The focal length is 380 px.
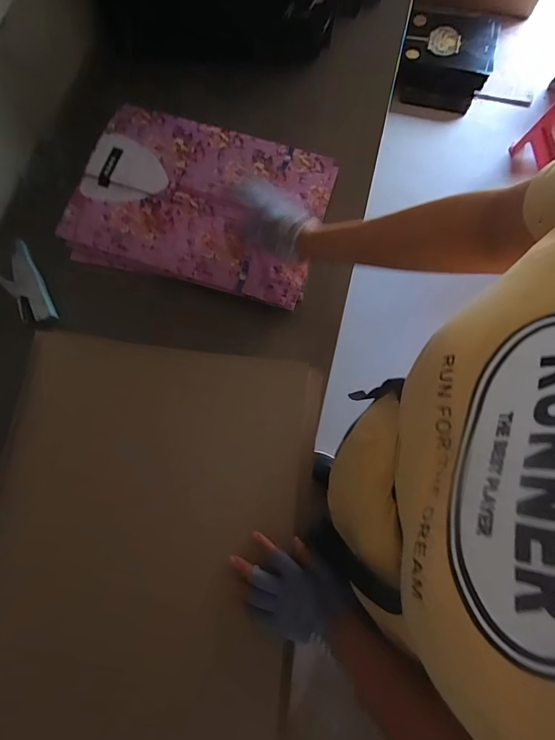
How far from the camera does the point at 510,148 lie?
152.2cm

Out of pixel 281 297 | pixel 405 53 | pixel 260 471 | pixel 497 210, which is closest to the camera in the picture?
pixel 497 210

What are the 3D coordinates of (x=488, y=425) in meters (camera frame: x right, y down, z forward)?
(0.103, 0.027, 0.185)

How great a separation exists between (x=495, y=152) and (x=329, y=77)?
40.76 inches

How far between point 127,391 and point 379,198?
56.76 inches

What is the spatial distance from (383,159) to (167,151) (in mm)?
1253

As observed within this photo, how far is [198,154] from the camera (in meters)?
0.642

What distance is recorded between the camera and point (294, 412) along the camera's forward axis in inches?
27.10

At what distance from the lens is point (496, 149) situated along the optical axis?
155.9cm

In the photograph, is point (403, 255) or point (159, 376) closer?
point (403, 255)

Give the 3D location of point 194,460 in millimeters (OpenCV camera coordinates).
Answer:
(-147, 160, 674)

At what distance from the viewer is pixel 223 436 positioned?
68.9cm

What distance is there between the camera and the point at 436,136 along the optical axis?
5.199 feet

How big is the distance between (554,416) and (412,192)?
175.3 centimetres

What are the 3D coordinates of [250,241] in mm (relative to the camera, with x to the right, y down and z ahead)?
(-43, -203, 600)

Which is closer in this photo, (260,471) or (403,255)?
(403,255)

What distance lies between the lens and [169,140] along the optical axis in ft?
2.123

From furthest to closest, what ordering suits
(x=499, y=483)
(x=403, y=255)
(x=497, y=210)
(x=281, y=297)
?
(x=281, y=297) → (x=403, y=255) → (x=497, y=210) → (x=499, y=483)

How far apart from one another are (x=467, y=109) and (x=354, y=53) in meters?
1.023

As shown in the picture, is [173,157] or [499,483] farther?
[173,157]

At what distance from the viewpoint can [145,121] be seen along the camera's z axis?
0.664 m

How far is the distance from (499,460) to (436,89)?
1852mm

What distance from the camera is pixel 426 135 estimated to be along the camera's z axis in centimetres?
158.2
